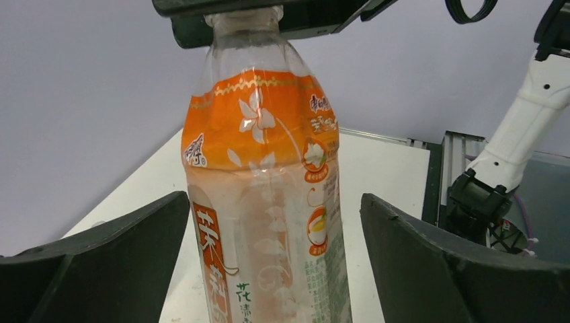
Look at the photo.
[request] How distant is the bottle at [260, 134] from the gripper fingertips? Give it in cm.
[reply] about 7.0 cm
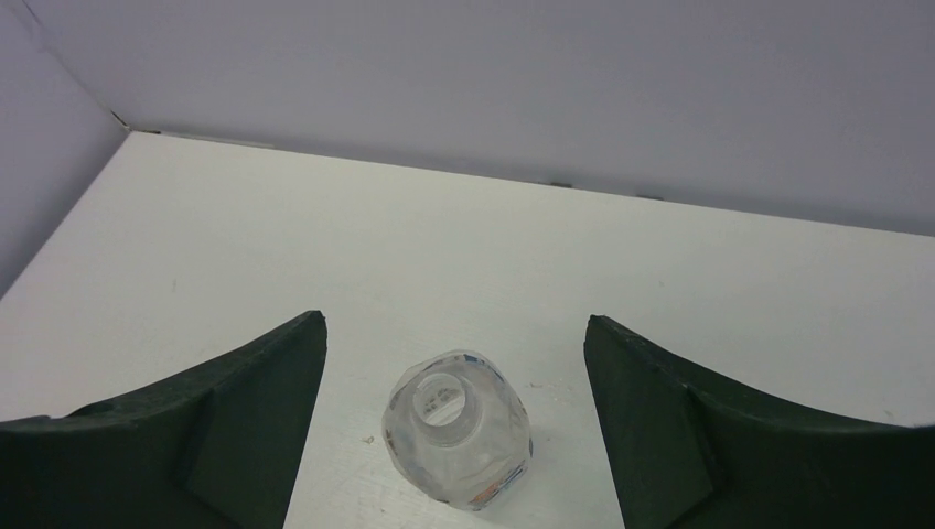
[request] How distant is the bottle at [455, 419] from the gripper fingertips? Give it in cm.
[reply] about 7.3 cm
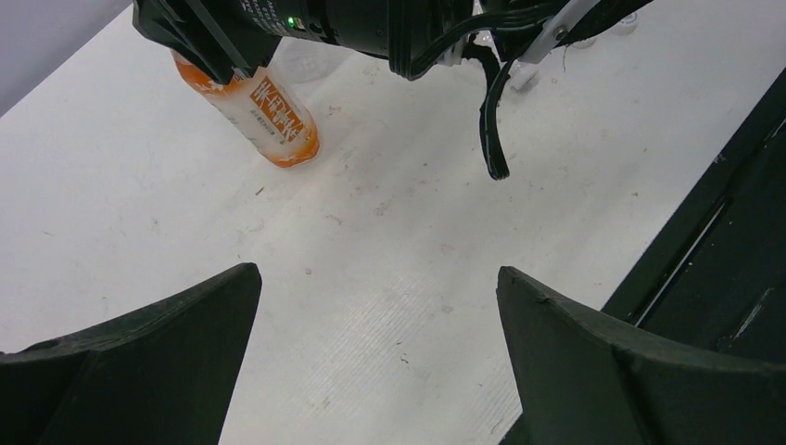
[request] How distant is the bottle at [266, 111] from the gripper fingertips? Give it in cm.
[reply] about 24.3 cm
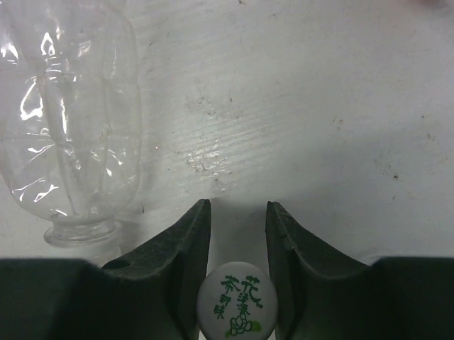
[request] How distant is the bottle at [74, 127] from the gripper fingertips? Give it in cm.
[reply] about 8.0 cm
